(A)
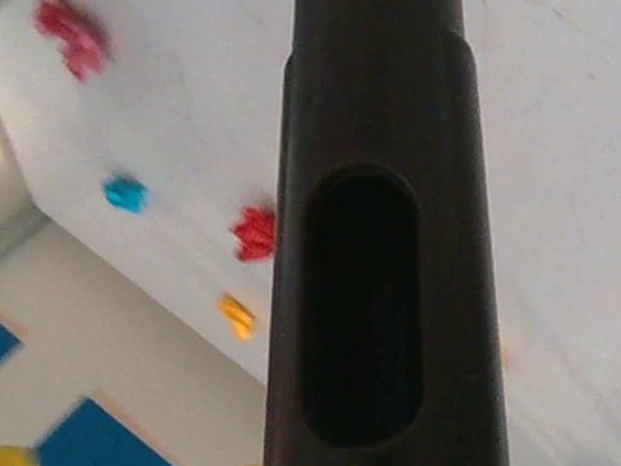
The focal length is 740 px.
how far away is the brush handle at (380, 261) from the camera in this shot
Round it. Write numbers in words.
eight centimetres
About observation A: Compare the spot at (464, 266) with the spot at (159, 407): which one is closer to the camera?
the spot at (464, 266)
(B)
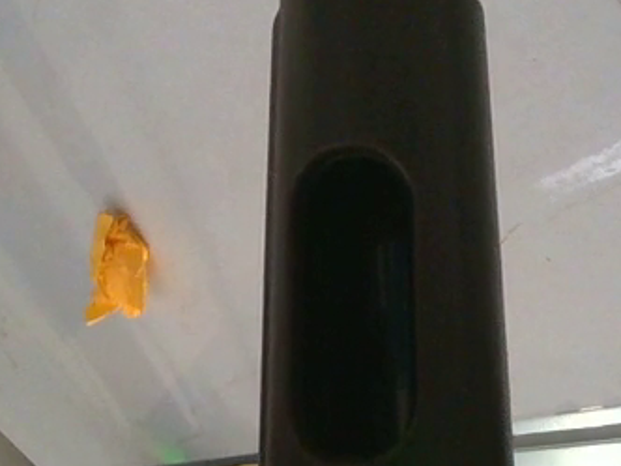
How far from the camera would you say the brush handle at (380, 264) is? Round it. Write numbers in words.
seven centimetres
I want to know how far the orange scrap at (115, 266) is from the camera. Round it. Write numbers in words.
thirty-seven centimetres
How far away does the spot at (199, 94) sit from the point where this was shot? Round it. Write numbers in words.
twenty-nine centimetres
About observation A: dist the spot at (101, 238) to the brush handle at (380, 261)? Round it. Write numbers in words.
eighty-six centimetres
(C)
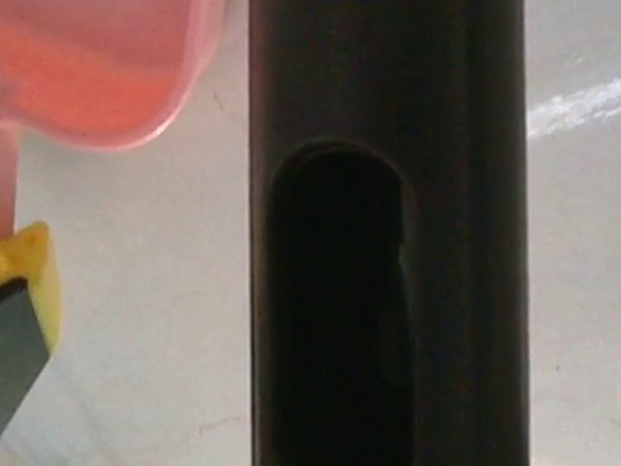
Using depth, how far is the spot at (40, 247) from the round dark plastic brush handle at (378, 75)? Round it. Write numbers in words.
twenty centimetres
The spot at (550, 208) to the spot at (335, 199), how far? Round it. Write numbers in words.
sixteen centimetres
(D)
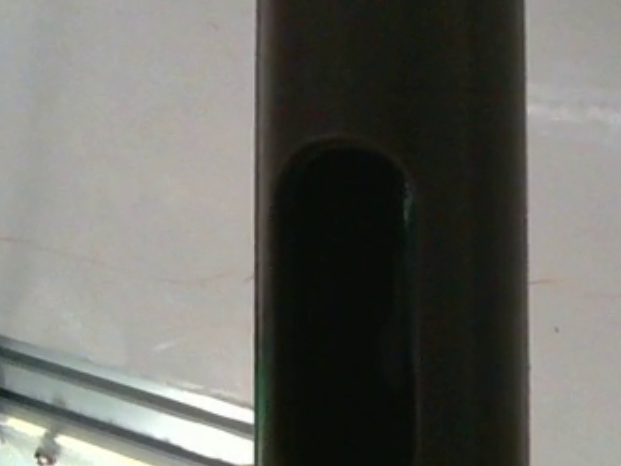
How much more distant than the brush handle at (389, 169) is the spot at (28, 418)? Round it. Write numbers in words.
thirty centimetres
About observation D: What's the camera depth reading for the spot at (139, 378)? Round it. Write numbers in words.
thirty centimetres
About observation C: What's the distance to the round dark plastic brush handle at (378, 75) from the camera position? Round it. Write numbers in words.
five centimetres
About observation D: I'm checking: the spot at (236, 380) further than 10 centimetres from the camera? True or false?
true
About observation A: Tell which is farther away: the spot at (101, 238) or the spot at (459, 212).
the spot at (101, 238)
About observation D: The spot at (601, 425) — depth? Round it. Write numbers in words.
twenty centimetres
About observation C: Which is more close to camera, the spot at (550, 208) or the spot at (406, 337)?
the spot at (406, 337)
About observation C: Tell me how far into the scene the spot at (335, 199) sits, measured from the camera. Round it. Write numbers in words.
six centimetres
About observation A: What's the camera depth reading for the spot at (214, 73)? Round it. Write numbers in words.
fifty centimetres
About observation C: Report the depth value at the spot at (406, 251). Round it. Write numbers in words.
five centimetres
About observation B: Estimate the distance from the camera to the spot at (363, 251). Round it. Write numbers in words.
seven centimetres
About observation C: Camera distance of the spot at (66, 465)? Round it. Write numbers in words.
forty-eight centimetres
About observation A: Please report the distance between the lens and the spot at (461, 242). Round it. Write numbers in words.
eight centimetres
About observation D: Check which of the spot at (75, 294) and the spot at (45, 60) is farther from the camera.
the spot at (75, 294)
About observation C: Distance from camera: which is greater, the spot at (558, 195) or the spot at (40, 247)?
the spot at (40, 247)
